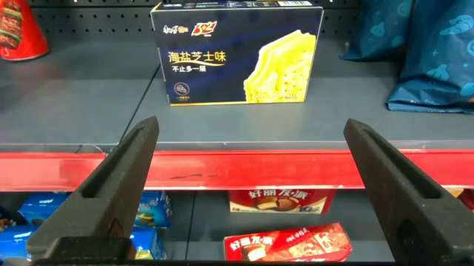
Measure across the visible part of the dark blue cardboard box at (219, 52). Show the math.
Physical span ~ 17.5 cm
Edges: (159, 54), (315, 50)
Apparent span = sqrt((315 - 159)**2 + (54 - 50)**2) = 156 px
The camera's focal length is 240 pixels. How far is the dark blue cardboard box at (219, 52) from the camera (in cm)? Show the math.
Distance = focal length * physical span / apparent span = 240 * 17.5 / 156 = 26.9 cm
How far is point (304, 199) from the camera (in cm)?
58.7
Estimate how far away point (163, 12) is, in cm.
23.9
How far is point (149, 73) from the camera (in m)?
0.361
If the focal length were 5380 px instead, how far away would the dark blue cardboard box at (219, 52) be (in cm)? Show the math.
Distance = focal length * physical span / apparent span = 5380 * 17.5 / 156 = 603.5 cm
